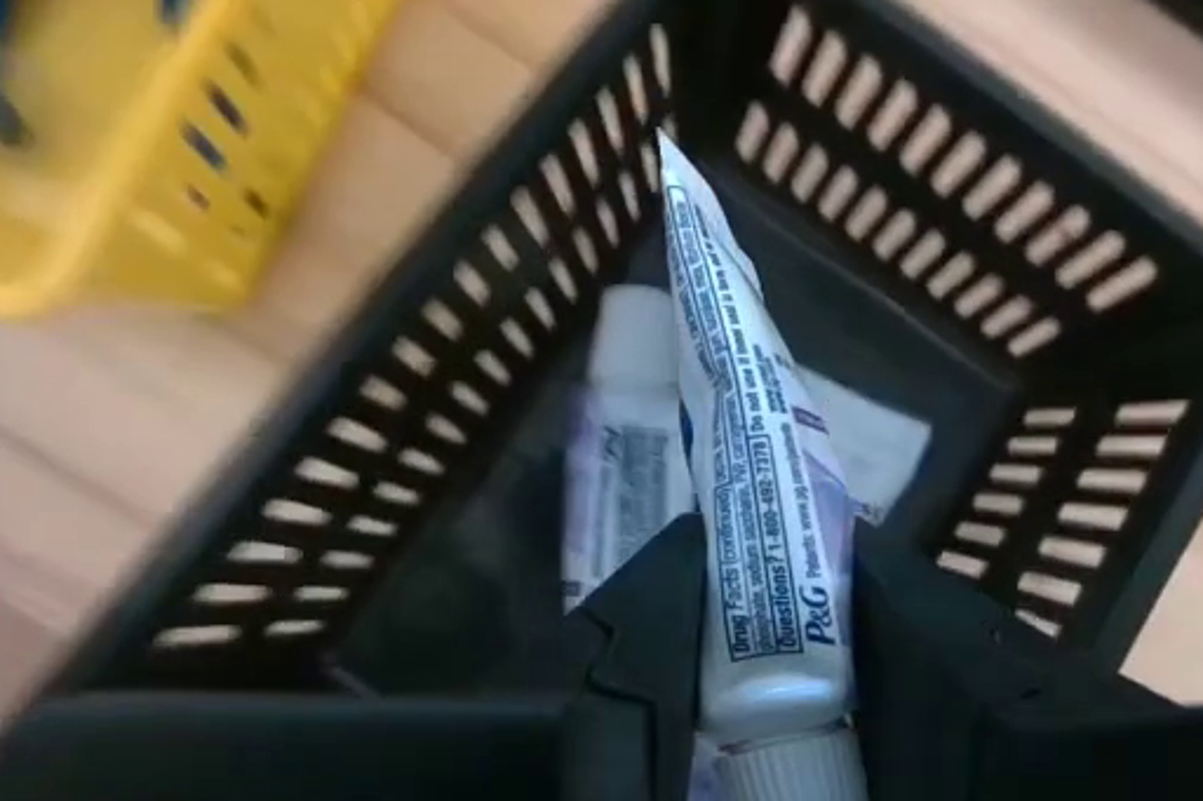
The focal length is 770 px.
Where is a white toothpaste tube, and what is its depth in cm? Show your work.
Position in the image: (736, 409)
Edges: (697, 486), (845, 475)
Size in the image = sqrt((845 - 697)**2 + (486 - 475)**2) = 148 px
Physical size ~ 1.9 cm
Distance = focal length * physical size / size in the image = 770 * 1.9 / 148 = 9.9 cm
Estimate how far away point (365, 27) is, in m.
0.147
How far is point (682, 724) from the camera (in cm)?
7.5
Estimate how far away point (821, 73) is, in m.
0.133
